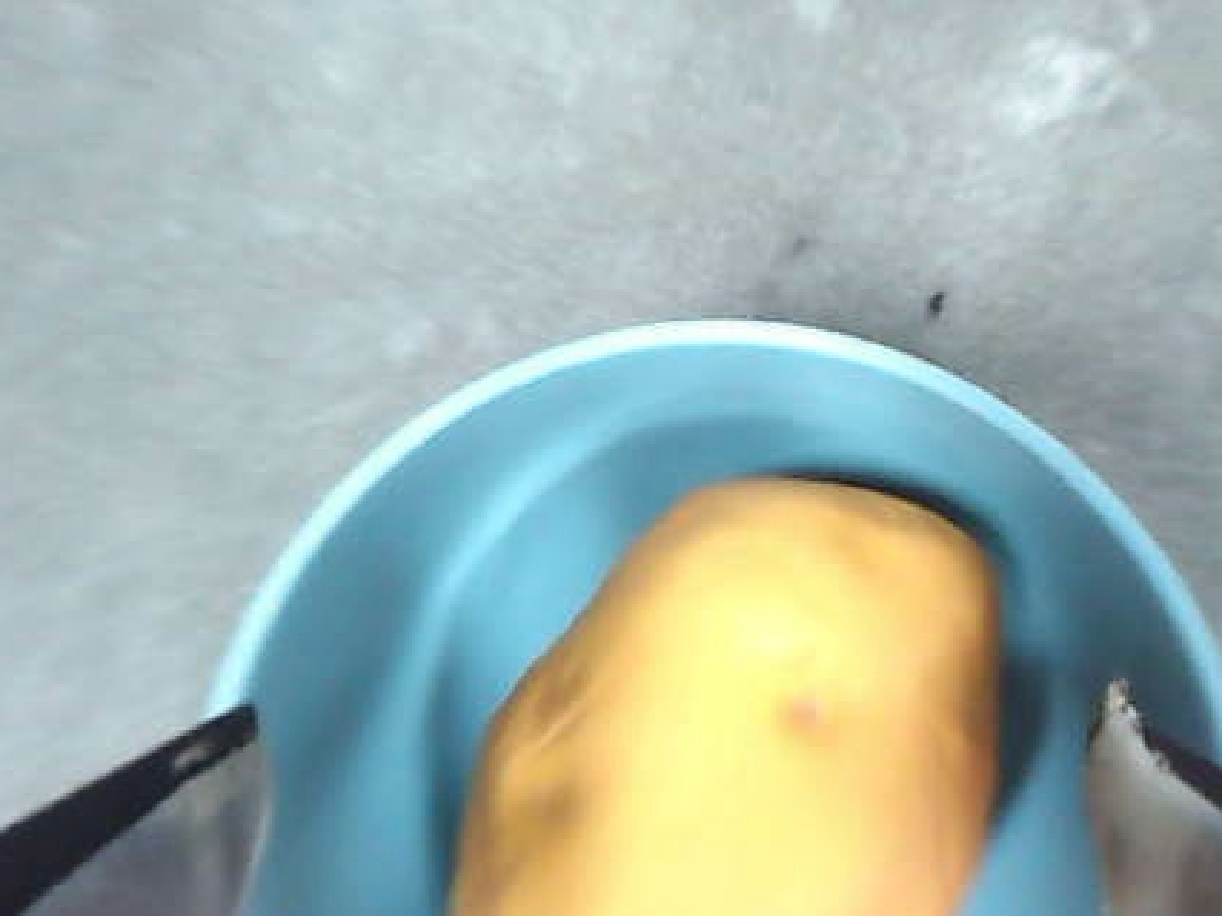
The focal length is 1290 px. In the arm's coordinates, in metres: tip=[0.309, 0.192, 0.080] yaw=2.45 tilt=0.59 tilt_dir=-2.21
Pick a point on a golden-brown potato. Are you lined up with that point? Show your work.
Golden-brown potato: at (745, 780)
Spot straight below the gripper: (680, 743)
Offset right in the picture: about 0.007 m
Offset up in the picture: about -0.004 m
Picture right, in the arm's axes = (cos(yaw), sin(yaw)) = (cos(2.45), sin(2.45)) = (-0.770, 0.638)
Picture up, in the arm's axes = (-sin(yaw), cos(yaw)) = (-0.638, -0.770)
Move = offset right * picture right + offset up * picture up = 0.007 * (-0.770, 0.638) + (-0.004) * (-0.638, -0.770) = (-0.003, 0.008) m
Goal = tip + move = (0.309, 0.192) + (-0.003, 0.008) = (0.306, 0.200) m
Length of the move = sqrt((-0.003)^2 + 0.008^2) = 0.009 m
Lined up (within 0.02 m)? 0.009 < 0.02, so yes
